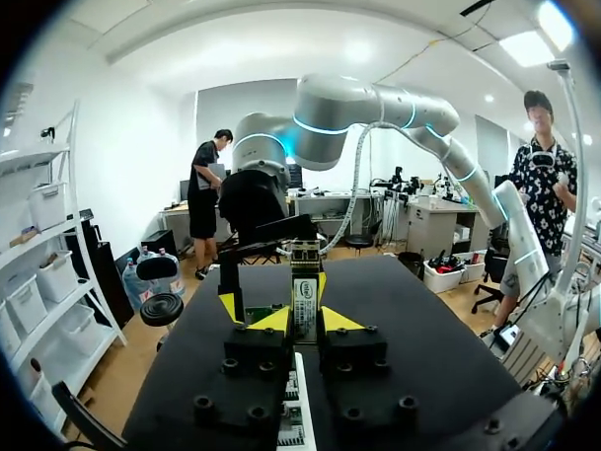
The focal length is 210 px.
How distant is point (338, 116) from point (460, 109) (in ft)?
11.891

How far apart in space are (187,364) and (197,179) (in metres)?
1.831

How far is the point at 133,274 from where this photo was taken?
136.8 centimetres

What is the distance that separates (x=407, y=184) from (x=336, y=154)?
1975 millimetres

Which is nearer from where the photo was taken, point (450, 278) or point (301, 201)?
point (450, 278)

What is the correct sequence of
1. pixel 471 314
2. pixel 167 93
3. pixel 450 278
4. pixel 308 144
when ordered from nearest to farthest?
pixel 308 144 → pixel 471 314 → pixel 450 278 → pixel 167 93

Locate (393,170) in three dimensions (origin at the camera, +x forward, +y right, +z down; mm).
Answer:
(2889, 1418, -857)

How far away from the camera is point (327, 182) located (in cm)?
294.3

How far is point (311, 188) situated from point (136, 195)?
7.690 feet

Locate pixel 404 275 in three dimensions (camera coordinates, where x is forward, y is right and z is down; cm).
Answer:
(58.8, 32.9, 15.9)

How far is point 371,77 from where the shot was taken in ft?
7.797

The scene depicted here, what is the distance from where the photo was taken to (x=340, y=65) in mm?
2139

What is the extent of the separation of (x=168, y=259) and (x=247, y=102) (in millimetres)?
2538

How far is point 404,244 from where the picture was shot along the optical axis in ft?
8.872

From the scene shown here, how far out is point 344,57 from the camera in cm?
192.1

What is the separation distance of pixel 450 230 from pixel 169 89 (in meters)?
4.098

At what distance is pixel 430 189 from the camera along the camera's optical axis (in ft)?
8.566

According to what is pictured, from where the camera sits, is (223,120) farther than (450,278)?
Yes

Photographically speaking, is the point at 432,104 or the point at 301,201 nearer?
the point at 432,104

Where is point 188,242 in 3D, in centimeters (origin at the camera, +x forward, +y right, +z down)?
(307.1, -184.0, 26.7)

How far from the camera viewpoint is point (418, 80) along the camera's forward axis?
2126 mm

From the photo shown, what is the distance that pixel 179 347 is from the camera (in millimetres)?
329

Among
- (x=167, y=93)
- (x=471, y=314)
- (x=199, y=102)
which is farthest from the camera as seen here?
(x=199, y=102)
